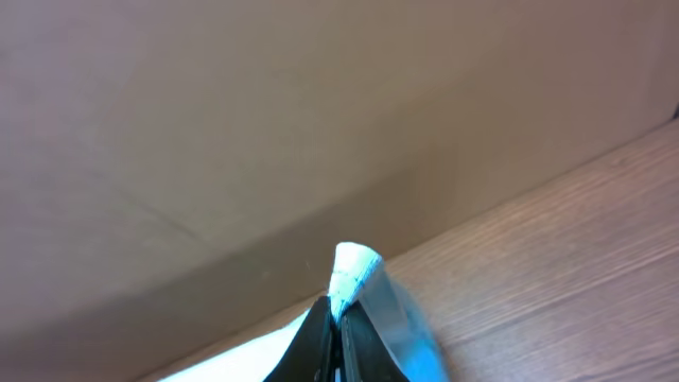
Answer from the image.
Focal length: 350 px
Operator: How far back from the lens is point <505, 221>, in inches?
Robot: 22.2 in
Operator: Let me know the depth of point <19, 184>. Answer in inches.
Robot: 12.6 in
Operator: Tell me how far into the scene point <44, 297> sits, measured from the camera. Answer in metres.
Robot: 0.450 m
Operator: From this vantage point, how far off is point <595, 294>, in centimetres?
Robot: 45.2 cm
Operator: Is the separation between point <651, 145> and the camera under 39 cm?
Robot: nope
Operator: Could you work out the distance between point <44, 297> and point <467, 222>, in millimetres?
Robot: 633 mm
